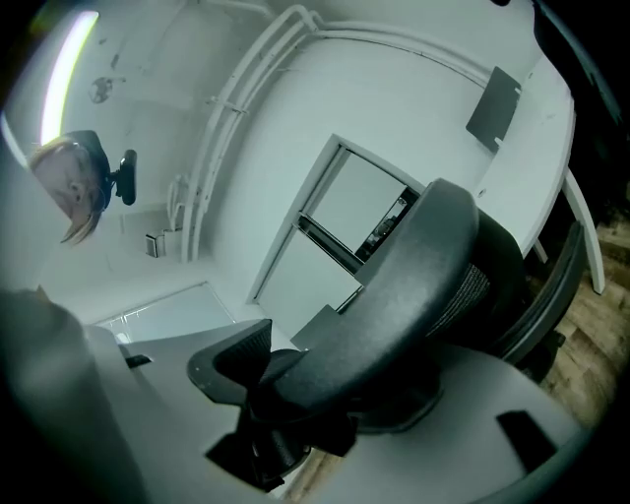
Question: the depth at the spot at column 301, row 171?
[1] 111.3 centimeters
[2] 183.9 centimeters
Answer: 1

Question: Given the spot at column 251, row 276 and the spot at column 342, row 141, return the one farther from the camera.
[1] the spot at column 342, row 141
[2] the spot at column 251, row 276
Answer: 2

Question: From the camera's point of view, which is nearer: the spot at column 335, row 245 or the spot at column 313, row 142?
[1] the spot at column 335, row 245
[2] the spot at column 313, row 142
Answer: 2

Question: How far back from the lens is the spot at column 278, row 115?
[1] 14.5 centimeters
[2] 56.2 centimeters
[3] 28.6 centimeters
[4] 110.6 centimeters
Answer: 4

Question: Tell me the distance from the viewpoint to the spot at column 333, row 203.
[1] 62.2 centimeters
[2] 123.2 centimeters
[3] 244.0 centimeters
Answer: 2

